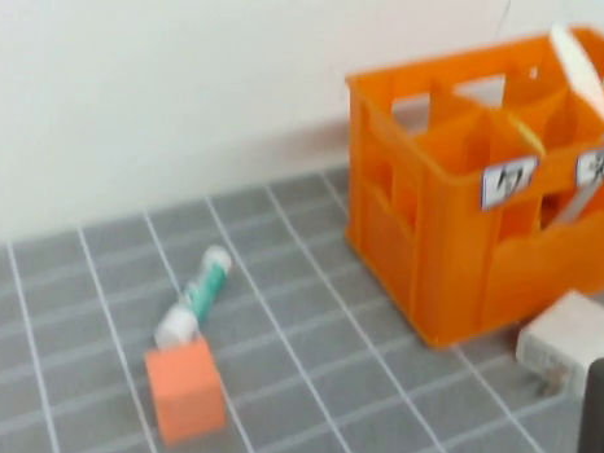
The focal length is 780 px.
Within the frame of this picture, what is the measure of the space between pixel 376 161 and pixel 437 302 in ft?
0.34

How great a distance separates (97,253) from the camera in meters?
0.56

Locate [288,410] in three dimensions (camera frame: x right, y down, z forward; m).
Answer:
(-0.008, 0.104, 0.444)

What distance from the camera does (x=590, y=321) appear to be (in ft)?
1.50

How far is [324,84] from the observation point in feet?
1.95

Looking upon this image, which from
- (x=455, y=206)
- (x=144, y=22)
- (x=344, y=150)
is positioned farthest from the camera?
(x=344, y=150)

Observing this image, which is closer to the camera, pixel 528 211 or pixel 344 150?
pixel 528 211

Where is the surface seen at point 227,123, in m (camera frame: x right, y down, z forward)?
(-0.055, -0.077, 0.584)

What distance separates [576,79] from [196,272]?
10.99 inches

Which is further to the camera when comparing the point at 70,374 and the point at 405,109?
the point at 405,109

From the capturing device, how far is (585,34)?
1.858 ft

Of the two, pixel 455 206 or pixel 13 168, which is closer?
pixel 455 206

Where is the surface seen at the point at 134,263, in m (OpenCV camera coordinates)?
(-0.115, 0.025, 0.547)

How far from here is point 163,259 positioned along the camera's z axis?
0.55 metres

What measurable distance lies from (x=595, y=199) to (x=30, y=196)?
1.245ft

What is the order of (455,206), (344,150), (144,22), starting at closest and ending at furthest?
(455,206), (144,22), (344,150)

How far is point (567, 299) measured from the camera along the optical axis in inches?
18.65

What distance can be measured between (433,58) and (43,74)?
0.26 meters

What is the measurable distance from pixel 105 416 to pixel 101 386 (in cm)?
2.2

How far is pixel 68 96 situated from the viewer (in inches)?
20.84

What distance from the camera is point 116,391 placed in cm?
45.9

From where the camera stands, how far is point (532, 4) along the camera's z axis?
63.0 centimetres

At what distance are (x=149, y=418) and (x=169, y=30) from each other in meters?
0.25
